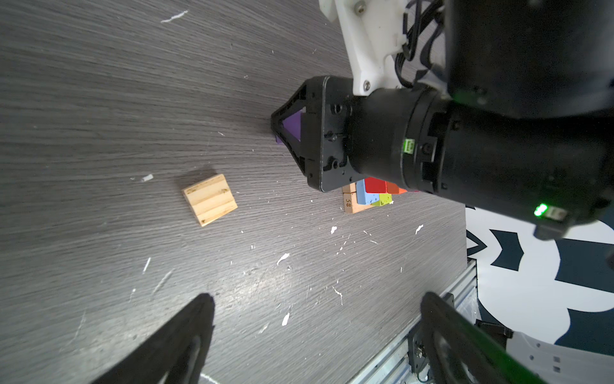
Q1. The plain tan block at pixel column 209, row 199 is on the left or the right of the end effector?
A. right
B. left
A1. B

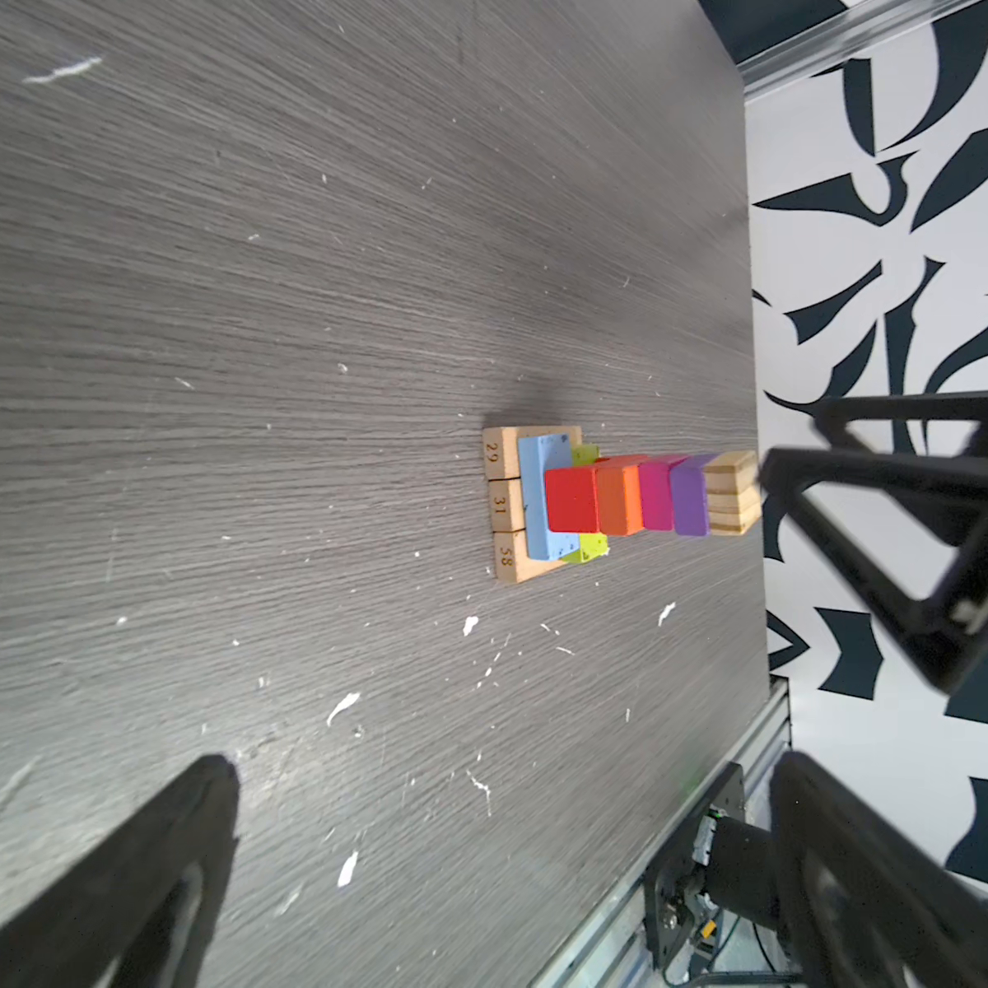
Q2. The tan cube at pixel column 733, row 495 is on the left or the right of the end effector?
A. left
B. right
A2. B

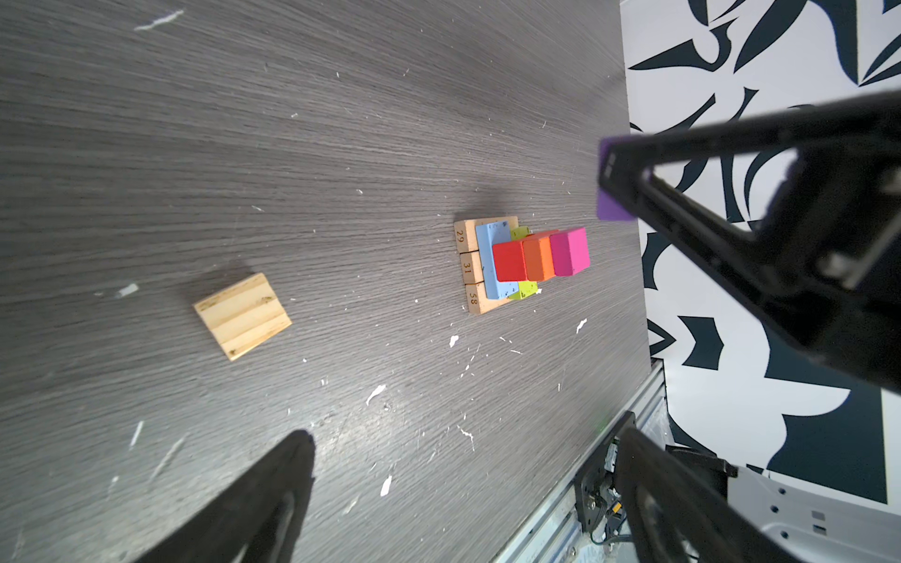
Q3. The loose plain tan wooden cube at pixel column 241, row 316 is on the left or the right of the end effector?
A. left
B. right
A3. A

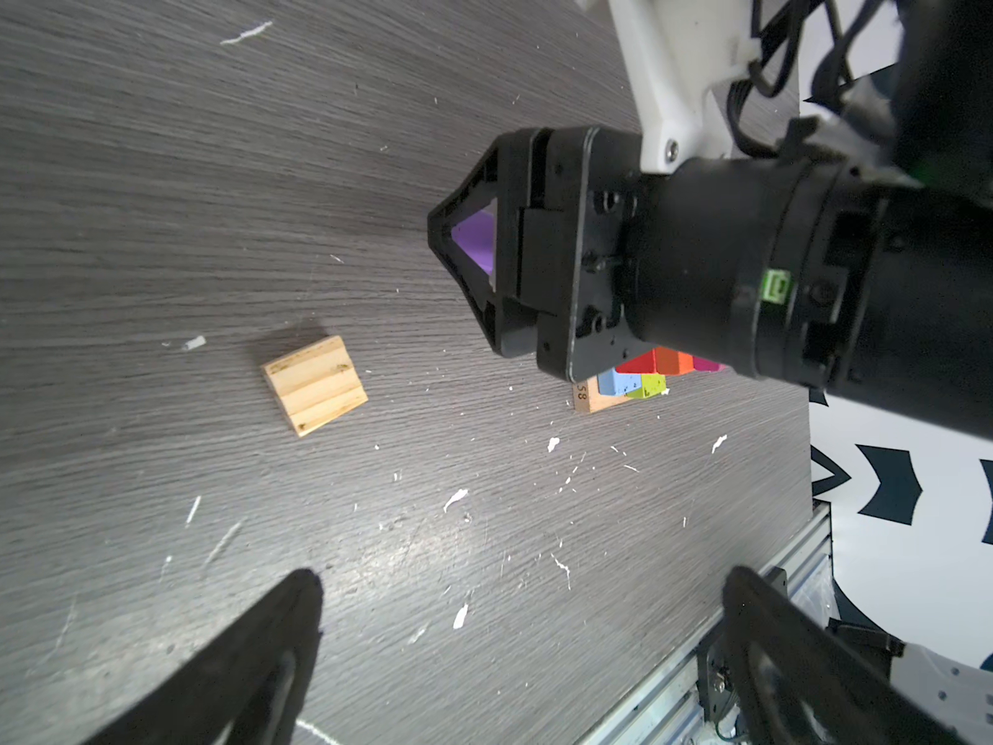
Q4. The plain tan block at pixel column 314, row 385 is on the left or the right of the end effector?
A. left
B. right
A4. A

